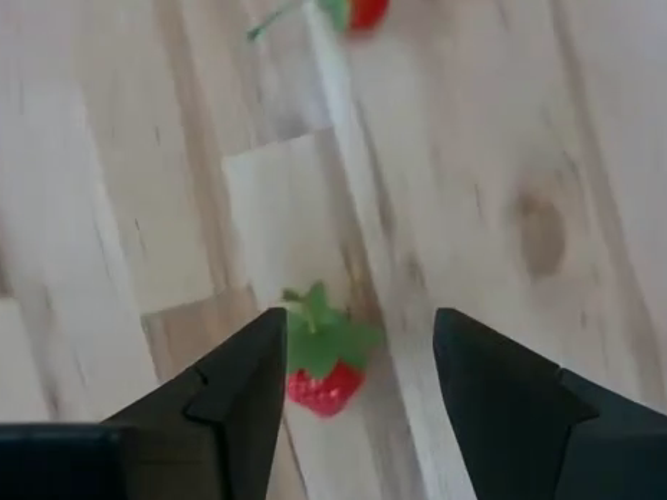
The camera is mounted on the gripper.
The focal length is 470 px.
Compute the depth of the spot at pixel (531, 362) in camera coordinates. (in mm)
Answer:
Roughly 78 millimeters.
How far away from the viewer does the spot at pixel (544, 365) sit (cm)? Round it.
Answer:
Roughly 8 centimeters.
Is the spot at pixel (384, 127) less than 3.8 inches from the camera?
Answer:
No.
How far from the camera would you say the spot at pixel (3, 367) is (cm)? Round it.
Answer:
Roughly 17 centimeters.
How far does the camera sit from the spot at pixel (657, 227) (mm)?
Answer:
Roughly 174 millimeters.
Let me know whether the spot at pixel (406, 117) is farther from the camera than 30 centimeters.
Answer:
No.
